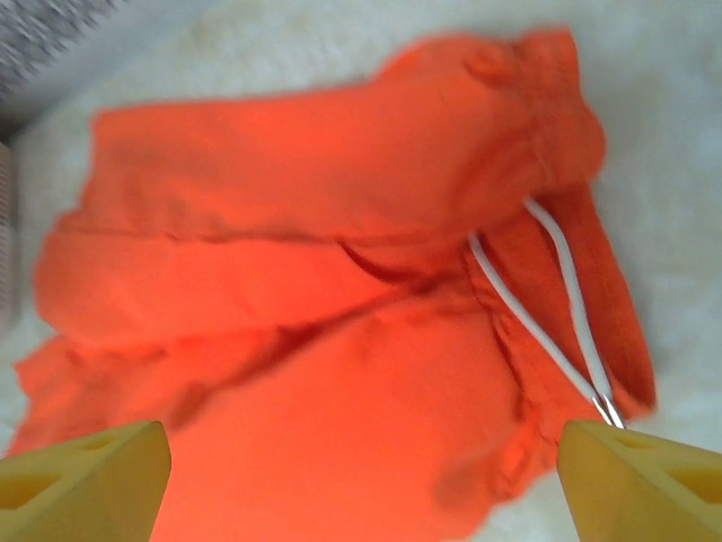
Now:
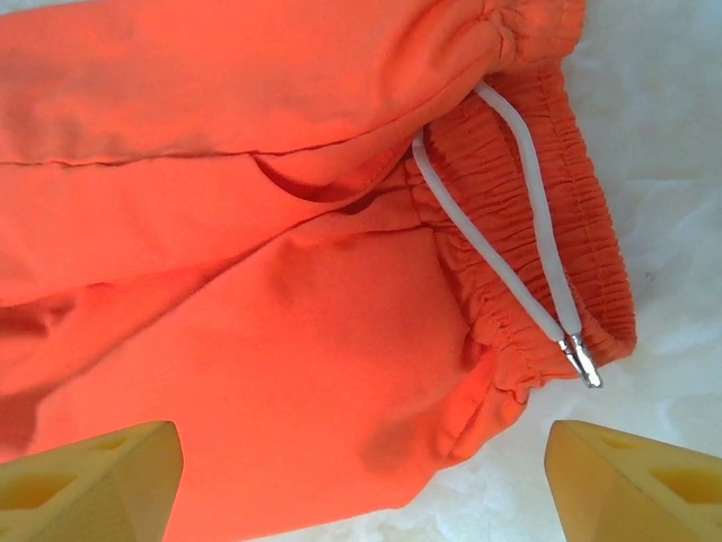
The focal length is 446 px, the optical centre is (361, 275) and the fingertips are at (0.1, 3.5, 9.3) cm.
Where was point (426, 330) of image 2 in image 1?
[485, 390]
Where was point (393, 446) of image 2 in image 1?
[458, 485]
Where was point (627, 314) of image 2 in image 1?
[648, 380]
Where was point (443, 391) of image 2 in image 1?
[500, 439]
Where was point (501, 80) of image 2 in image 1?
[542, 196]
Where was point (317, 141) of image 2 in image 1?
[395, 233]
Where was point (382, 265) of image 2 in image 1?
[448, 338]
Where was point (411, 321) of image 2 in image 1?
[472, 383]
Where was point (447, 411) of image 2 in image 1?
[503, 457]
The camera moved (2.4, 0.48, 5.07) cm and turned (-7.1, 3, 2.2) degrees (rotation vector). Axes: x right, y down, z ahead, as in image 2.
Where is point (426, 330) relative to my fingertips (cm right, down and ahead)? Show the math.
Same point in image 1: (485, 390)
Lens distortion: small
With the camera's turn undone = (485, 390) rotated by (7.1, -3, -2.2) degrees = (461, 327)
Parallax in x = 461 - 426 = 35 px
Pixels from centre = 461 - 361 = 100 px
Depth = (focal length × move right - pixels from centre × move ahead) / parallax = (446 × 2.4 - 100 × 5.07) / 35 = (1070.4 - 507) / 35 = 563.4 / 35 = 16.1 cm
Right of the camera = (x - centre x) × depth / focal length = (426 - 361) × 16.1 / 446 = 2.3 cm
Down from the camera = (y - centre y) × depth / focal length = (330 - 275) × 16.1 / 446 = 2.0 cm
Offset = (right, down, depth) - fingertips = (2.3, 2.0, 16.1) - (0.1, 3.5, 9.3) = (2.2, -1.5, 6.8) cm
Between the fingers? no
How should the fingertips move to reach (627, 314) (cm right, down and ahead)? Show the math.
Same point in image 1: (648, 380)
Lens distortion: small, but the point shifts too little to triangulate reliably
Depth ≈ 14.7 cm
Right of the camera = (x - centre x) × depth / focal length = (627 - 361) × 14.7 / 446 = 8.8 cm
Down from the camera = (y - centre y) × depth / focal length = (314 - 275) × 14.7 / 446 = 1.3 cm
Offset = (right, down, depth) - fingertips = (8.8, 1.3, 14.7) - (0.1, 3.5, 9.3) = (8.7, -2.2, 5.4) cm
Between the fingers? no
